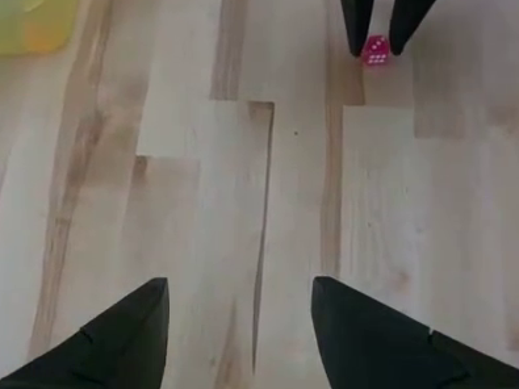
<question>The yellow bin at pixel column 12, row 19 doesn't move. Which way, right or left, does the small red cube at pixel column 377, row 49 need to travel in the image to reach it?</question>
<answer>Left.</answer>
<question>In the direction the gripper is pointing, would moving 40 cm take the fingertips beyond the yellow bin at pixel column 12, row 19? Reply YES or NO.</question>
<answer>YES.</answer>
